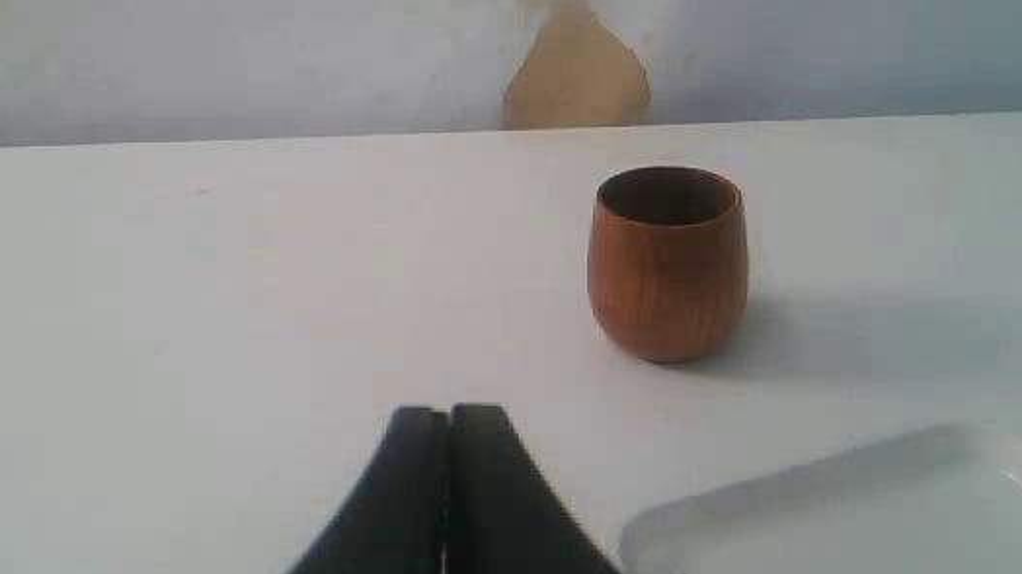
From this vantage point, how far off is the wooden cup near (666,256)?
41.8 cm
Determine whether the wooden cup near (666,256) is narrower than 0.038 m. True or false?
false
